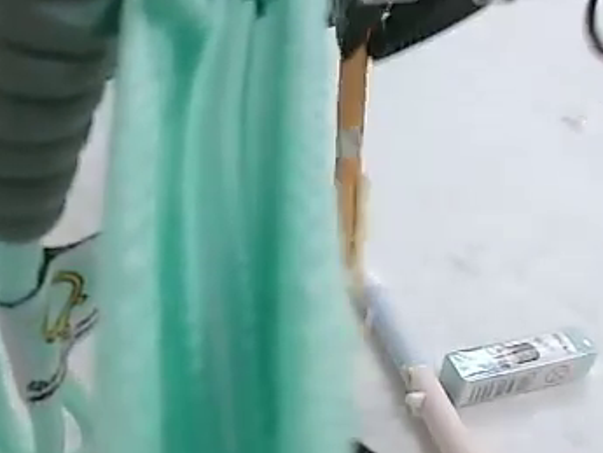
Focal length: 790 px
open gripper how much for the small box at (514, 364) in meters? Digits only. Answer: 0.021
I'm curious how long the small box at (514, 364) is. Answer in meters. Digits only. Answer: 0.060
